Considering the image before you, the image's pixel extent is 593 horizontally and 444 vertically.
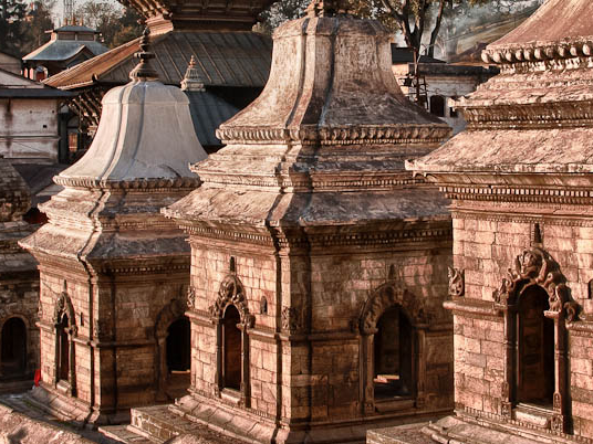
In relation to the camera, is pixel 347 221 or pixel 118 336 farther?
pixel 118 336

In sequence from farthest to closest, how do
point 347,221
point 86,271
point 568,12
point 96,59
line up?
1. point 96,59
2. point 86,271
3. point 347,221
4. point 568,12

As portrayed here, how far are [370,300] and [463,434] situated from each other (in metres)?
2.55

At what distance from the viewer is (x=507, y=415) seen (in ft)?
36.5

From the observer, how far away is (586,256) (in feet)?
33.8

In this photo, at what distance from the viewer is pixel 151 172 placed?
17394 millimetres

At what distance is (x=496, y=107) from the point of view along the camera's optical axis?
442 inches

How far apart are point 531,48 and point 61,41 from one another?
5166 cm

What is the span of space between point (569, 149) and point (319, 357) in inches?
168

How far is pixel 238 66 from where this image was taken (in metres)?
37.2

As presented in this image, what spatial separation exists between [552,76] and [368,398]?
444 centimetres

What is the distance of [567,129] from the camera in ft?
34.6

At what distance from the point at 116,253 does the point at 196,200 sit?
2033 mm

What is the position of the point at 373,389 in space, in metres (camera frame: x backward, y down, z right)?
(-14.09, 1.73, 0.79)

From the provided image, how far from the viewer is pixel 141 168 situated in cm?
1744

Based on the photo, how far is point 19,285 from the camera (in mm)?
21719

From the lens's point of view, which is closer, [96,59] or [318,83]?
[318,83]

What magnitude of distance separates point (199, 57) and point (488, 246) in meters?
26.7

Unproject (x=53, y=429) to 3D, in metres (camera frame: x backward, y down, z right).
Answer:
(-15.19, 2.32, -2.72)

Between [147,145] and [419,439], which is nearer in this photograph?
[419,439]

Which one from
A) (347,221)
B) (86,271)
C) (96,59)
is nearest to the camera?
(347,221)

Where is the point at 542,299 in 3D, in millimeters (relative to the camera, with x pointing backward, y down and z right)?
(-11279, 644, 2040)

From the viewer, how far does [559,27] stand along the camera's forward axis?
10.9 m
